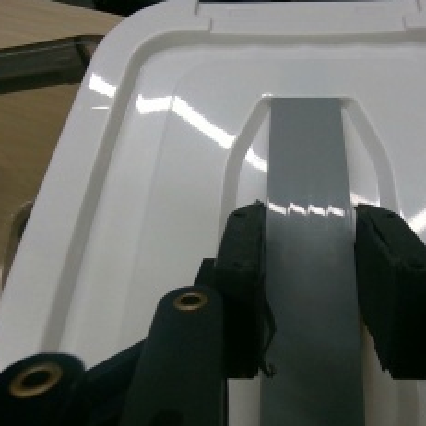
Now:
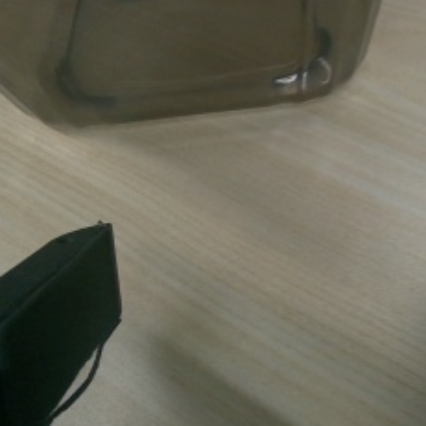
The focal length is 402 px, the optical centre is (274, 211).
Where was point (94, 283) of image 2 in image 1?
on the gripper
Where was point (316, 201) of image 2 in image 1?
out of view
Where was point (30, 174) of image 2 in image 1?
out of view
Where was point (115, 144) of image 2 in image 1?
out of view
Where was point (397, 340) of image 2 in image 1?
out of view
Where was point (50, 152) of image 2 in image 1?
out of view
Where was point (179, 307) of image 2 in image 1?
out of view
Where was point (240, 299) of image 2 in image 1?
out of view
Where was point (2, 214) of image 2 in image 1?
out of view
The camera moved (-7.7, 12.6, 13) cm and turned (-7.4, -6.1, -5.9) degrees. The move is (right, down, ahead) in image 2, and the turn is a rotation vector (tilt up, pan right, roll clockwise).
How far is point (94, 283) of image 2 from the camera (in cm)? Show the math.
In image 1: it moves with the camera, so can't triangulate
Estimated depth ≈ 7.4 cm
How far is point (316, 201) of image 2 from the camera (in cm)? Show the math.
In image 1: out of view, so can't triangulate
Estimated depth ≈ 12.6 cm
